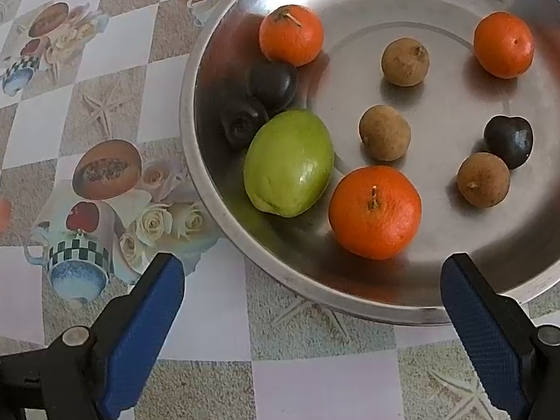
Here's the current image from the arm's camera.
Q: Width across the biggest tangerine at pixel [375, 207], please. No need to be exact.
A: 4 cm.
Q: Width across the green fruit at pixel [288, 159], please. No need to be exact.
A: 4 cm.
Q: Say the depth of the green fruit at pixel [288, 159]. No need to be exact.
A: 16 cm.
